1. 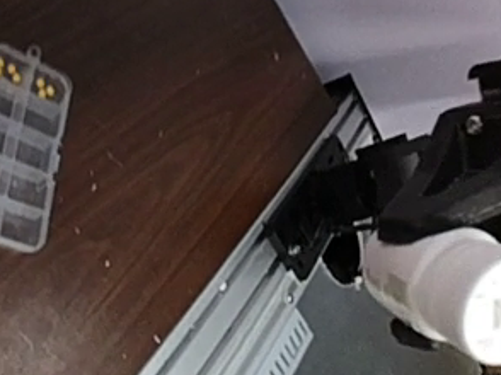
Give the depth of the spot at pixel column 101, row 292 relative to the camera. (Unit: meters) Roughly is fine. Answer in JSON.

{"answer_m": 0.38}

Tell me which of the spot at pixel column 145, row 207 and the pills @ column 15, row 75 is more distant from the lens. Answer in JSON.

{"answer": "spot at pixel column 145, row 207"}

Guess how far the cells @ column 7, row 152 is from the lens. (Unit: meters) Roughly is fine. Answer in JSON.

{"answer_m": 0.33}

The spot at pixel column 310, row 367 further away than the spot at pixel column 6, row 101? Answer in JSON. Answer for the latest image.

{"answer": true}

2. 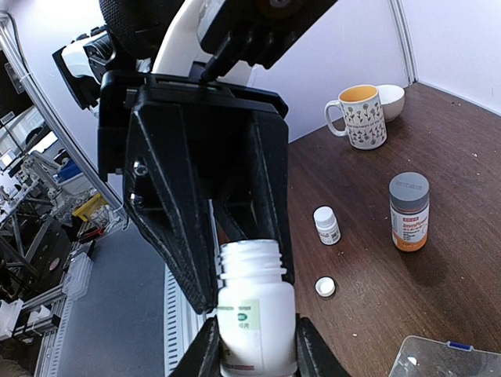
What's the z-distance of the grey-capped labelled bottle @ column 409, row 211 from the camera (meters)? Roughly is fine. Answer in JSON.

{"answer_m": 0.28}

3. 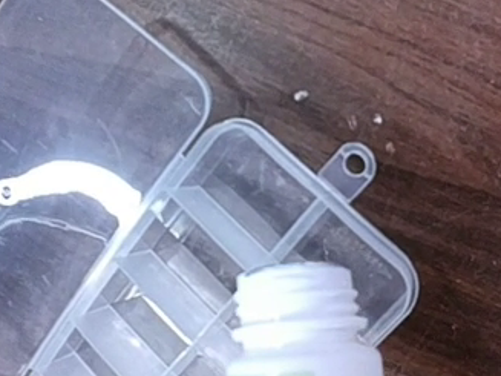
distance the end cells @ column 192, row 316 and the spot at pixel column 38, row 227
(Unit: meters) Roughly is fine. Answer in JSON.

{"answer_m": 0.06}

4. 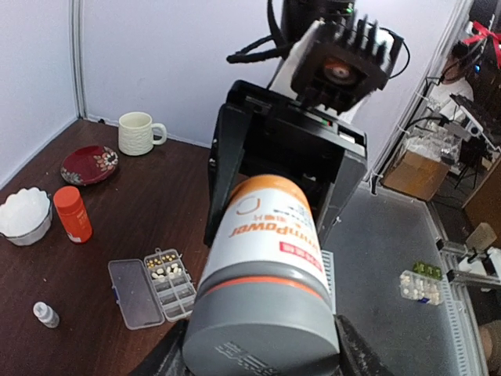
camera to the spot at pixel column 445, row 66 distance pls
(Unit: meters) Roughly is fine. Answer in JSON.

{"answer_m": 0.51}

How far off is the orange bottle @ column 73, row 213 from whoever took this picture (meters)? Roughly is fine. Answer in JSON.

{"answer_m": 0.38}

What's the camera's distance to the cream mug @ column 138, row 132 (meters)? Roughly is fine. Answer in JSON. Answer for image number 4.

{"answer_m": 0.61}

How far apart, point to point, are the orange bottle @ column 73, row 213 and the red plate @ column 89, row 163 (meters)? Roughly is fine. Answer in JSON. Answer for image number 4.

{"answer_m": 0.26}

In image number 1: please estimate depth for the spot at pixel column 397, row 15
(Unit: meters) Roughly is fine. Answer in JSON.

{"answer_m": 0.68}

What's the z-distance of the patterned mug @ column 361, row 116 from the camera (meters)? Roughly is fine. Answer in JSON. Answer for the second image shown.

{"answer_m": 0.49}

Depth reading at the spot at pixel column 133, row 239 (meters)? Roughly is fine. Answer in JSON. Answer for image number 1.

{"answer_m": 0.42}

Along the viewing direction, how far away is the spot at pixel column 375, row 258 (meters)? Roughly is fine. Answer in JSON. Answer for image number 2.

{"answer_m": 0.35}

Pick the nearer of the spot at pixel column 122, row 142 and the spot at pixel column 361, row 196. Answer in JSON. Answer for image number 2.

{"answer": "spot at pixel column 122, row 142"}

